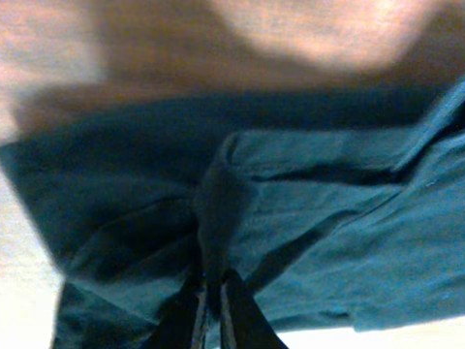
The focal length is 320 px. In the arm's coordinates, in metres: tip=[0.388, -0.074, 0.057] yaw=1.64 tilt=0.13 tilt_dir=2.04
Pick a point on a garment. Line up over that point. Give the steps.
Garment: at (336, 192)
Where the gripper would land: (193, 198)
Gap right in the image ~ 0.067 m
Gap up in the image ~ 0.003 m
Image right, in the arm's axes = (cos(yaw), sin(yaw)) = (cos(1.64), sin(1.64)) = (-0.069, 0.998)
Image up, in the arm's axes = (-sin(yaw), cos(yaw)) = (-0.998, -0.069)
Move = gap right * image right + gap up * image up = 0.067 * (-0.069, 0.998) + 0.003 * (-0.998, -0.069) = (-0.008, 0.067) m
Goal = tip + move = (0.388, -0.074) + (-0.008, 0.067) = (0.380, -0.007) m
Length of the move = sqrt((-0.008)**2 + 0.067**2) = 0.067 m
Lined up before the move (within 0.02 m)? 0.067 >= 0.02, so no
